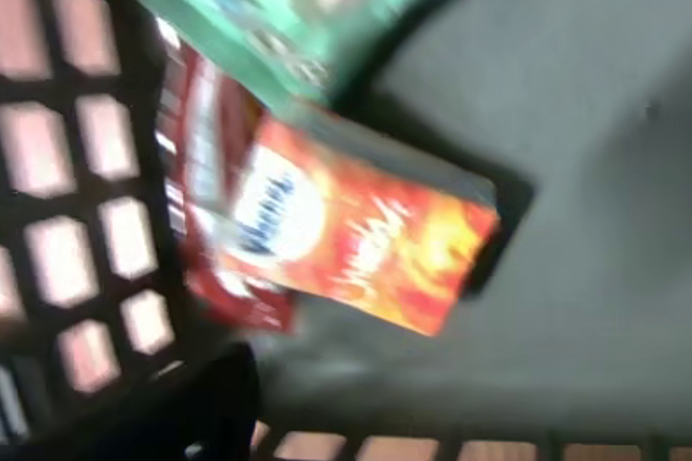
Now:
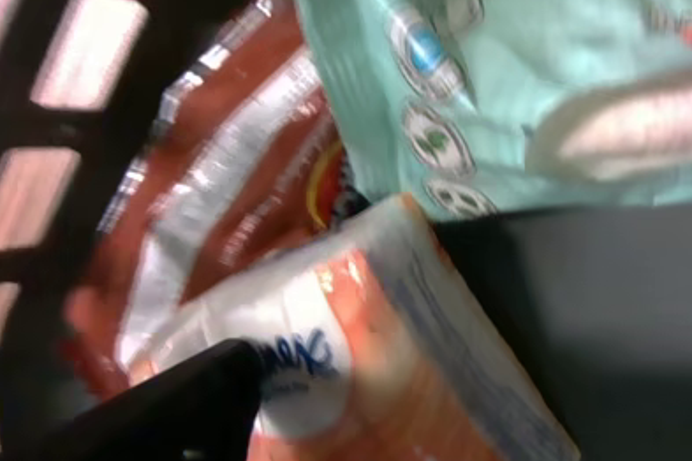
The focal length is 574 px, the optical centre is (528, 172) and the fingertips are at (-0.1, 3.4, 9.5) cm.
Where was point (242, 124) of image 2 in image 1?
[198, 118]
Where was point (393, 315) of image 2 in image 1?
[309, 142]
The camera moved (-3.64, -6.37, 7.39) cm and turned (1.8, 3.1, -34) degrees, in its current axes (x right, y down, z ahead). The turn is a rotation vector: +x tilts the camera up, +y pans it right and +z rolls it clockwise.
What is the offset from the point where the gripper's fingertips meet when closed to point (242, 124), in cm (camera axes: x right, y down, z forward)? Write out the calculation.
Same point in image 1: (198, 118)
Lens distortion: small
Corrected for the turn = (198, 118) rotated by (-1.8, -3.1, 34) degrees = (244, -54)
Parallax in y = -54 - 124 = -178 px
Pixels from centre = -54 - 172 = -226 px
Depth = (focal length · move down - pixels from centre · move ahead) / parallax = (574 · (-6.37) - (-226) · 7.39) / (-178) = (-3656.38 - (-1670.14)) / (-178) = -1986.24 / (-178) = 11.2 cm
Right of the camera = (x - centre x) · depth / focal length = (242 - 528) · 11.2 / 574 = -5.6 cm
Down from the camera = (y - centre y) · depth / focal length = (124 - 172) · 11.2 / 574 = -0.9 cm
Offset = (right, down, depth) - fingertips = (-5.6, -0.9, 11.2) - (-0.1, 3.4, 9.5) = (-5.5, -4.3, 1.7) cm
If I closed now, would that point be between the fingertips? no
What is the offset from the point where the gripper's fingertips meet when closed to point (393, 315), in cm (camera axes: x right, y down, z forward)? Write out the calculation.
Same point in image 1: (309, 142)
Lens distortion: small
Corrected for the turn = (309, 142) rotated by (-1.8, -3.1, 34) degrees = (326, 30)
Parallax in y = 30 - 315 = -285 px
Pixels from centre = 30 - 172 = -142 px
Depth = (focal length · move down - pixels from centre · move ahead) / parallax = (574 · (-6.37) - (-142) · 7.39) / (-285) = (-3656.38 - (-1049.38)) / (-285) = -2607 / (-285) = 9.1 cm
Right of the camera = (x - centre x) · depth / focal length = (393 - 528) · 9.1 / 574 = -2.1 cm
Down from the camera = (y - centre y) · depth / focal length = (315 - 172) · 9.1 / 574 = 2.3 cm
Offset = (right, down, depth) - fingertips = (-2.1, 2.3, 9.1) - (-0.1, 3.4, 9.5) = (-2.0, -1.1, -0.4) cm
If I closed now, would that point be between the fingertips? maybe
